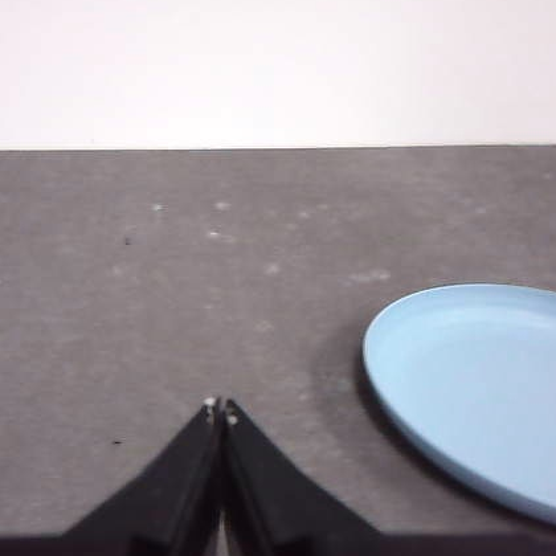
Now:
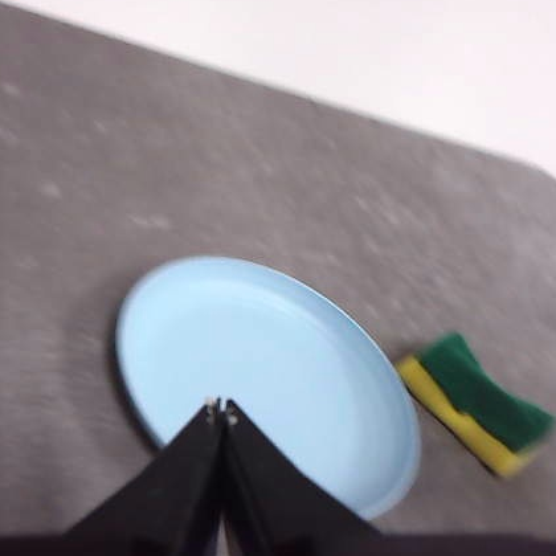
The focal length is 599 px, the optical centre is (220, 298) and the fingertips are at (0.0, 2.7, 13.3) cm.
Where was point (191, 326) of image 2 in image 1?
[439, 353]
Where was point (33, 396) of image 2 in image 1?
[295, 432]
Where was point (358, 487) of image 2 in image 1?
out of view
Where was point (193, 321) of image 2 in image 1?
[440, 348]
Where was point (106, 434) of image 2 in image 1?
[375, 461]
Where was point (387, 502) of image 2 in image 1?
out of view
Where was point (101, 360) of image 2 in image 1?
[353, 396]
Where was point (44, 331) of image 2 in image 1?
[292, 377]
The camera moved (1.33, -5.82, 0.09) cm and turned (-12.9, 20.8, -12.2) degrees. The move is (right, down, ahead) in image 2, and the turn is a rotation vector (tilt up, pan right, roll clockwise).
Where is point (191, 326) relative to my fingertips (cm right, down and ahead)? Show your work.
Same point in image 1: (439, 353)
Lens distortion: small
Corrected for the turn = (439, 353) rotated by (12.9, -20.8, 12.2) degrees = (212, 238)
Shift in y = 238 − 326 = -88 px
Pixels from centre = 238 − 298 = -60 px
Depth = (focal length × move down − pixels from centre × move ahead) / shift = (599 × (-5.82) − (-60) × 0.09) / (-88) = (-3486.18 − (-5.4)) / (-88) = -3480.78 / (-88) = 39.6 cm
Right of the camera = (x − centre x) × depth / focal length = (191 − 220) × 39.6 / 599 = -1.9 cm
Down from the camera = (y − centre y) × depth / focal length = (326 − 298) × 39.6 / 599 = 1.9 cm
From the fingertips = (right, down, depth) − fingertips = (-1.9, 1.9, 39.6) − (0.0, 2.7, 13.3) = (-1.9, -0.8, 26.3) cm
Between the fingers? no
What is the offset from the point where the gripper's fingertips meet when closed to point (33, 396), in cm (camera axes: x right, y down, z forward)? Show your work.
Same point in image 1: (295, 432)
Lens distortion: small
Corrected for the turn = (295, 432) rotated by (12.9, -20.8, 12.2) degrees = (60, 285)
Shift in y = 285 − 396 = -111 px
Pixels from centre = 285 − 298 = -13 px
Depth = (focal length × move down − pixels from centre × move ahead) / shift = (599 × (-5.82) − (-13) × 0.09) / (-111) = (-3486.18 − (-1.17)) / (-111) = -3485.01 / (-111) = 31.4 cm
Right of the camera = (x − centre x) × depth / focal length = (33 − 220) × 31.4 / 599 = -9.8 cm
Down from the camera = (y − centre y) × depth / focal length = (396 − 298) × 31.4 / 599 = 5.1 cm
From the fingertips = (right, down, depth) − fingertips = (-9.8, 5.1, 31.4) − (0.0, 2.7, 13.3) = (-9.8, 2.4, 18.1) cm
Between the fingers? no
